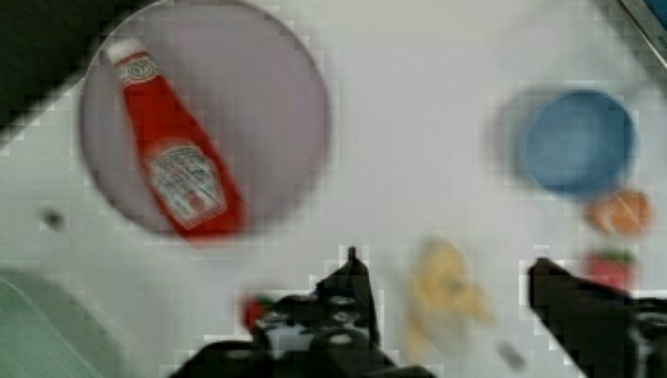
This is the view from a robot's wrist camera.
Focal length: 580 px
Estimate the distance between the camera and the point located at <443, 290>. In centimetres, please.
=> about 61.6 cm
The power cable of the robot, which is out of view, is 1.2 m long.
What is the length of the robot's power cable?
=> The robot's power cable is 1.2 m long.
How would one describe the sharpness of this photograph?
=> Blurry, with visible compression artefacts.
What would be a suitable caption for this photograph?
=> A robot gripper hovers over a white surface holding a red bottle on a round plate, a blue bowl and several small items.
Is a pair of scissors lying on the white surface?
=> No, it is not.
